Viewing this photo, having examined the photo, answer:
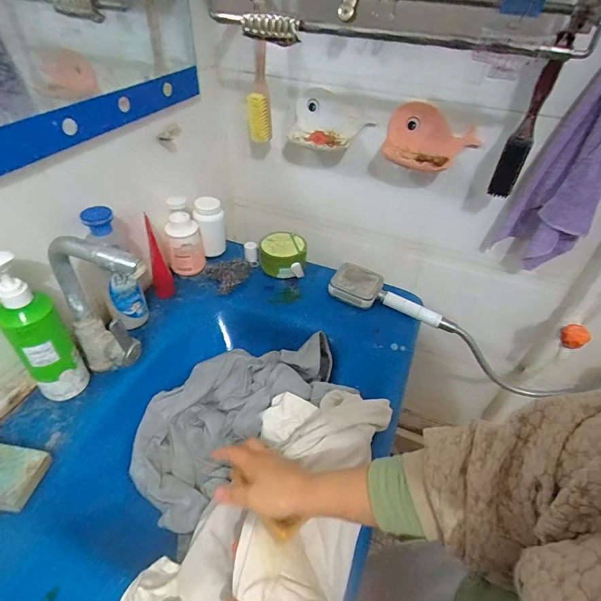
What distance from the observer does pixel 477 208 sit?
2.372 feet

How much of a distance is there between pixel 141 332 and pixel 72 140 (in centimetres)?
32.0

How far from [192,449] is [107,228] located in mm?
365

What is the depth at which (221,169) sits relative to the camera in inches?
34.20

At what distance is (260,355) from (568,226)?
567 mm

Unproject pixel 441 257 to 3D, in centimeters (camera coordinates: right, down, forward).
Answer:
(29.8, -9.1, 80.1)

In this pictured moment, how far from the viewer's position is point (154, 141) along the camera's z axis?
2.113 feet

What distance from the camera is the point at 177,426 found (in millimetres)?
624

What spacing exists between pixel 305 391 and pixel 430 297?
1.396 ft

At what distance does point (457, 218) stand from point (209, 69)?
0.557 m

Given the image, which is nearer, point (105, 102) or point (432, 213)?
point (105, 102)

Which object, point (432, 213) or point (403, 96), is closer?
point (403, 96)

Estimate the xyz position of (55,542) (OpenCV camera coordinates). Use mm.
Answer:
(-287, 284, 444)

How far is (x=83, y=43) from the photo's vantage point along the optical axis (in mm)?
828

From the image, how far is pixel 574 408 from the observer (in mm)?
297

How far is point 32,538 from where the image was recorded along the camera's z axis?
43.7 centimetres

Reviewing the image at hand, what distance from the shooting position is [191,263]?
76.1 centimetres

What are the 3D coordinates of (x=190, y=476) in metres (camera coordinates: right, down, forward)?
(-0.165, 0.263, 0.569)

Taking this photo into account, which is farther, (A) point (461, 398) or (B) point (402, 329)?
(A) point (461, 398)

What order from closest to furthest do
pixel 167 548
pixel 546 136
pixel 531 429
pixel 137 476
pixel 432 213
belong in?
1. pixel 531 429
2. pixel 167 548
3. pixel 137 476
4. pixel 546 136
5. pixel 432 213

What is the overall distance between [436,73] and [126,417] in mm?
722

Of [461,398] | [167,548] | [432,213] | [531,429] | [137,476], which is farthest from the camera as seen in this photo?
[461,398]

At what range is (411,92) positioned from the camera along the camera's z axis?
665mm
